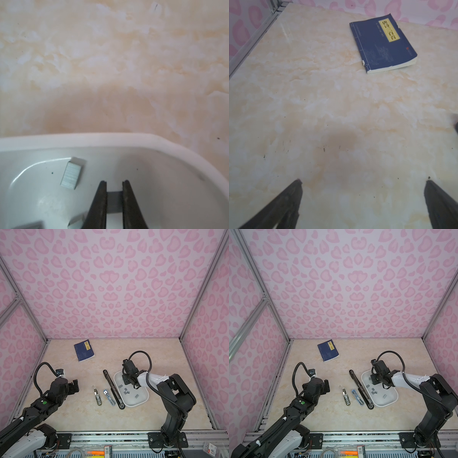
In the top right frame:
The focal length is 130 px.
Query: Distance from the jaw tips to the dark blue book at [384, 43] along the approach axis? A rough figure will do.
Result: 32 centimetres
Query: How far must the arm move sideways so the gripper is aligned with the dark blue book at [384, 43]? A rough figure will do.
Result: Right 6 centimetres
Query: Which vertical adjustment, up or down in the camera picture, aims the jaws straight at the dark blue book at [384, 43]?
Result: Up
